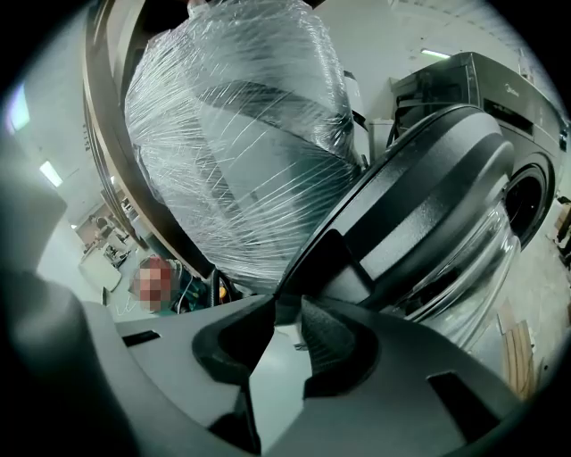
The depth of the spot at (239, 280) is 60 cm.
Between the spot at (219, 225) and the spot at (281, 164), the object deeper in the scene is the spot at (219, 225).
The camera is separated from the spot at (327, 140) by 22 cm.
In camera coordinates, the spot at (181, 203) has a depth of 35 cm.
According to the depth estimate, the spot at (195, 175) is 27 cm from the camera.
